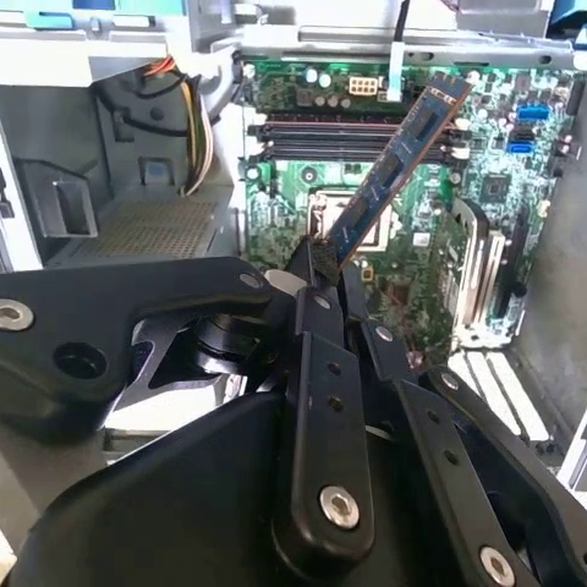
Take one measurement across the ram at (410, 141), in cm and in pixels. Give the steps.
Real size ≈ 6.1 cm
Endpoints: (334, 247), (457, 77)
Size in the image = √((457 − 334)² + (247 − 77)²) = 210 px
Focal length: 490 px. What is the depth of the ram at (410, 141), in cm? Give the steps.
Distance from the camera = focal length × real size ÷ size in the image = 490 × 6.1 ÷ 210 = 14.2 cm
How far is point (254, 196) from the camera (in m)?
0.382
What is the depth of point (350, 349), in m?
0.123
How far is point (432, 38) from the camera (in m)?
0.340
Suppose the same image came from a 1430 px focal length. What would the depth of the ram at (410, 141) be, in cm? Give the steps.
Distance from the camera = focal length × real size ÷ size in the image = 1430 × 6.1 ÷ 210 = 41.5 cm
